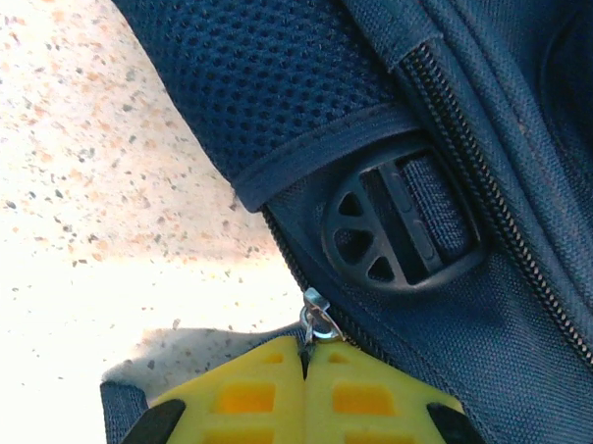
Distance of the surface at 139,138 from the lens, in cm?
14.0 cm
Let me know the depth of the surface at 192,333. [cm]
14.6 cm
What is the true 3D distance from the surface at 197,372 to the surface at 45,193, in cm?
8.7 cm
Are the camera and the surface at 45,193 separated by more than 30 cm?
nope
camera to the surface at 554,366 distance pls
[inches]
3.8 in
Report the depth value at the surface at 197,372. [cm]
14.7 cm
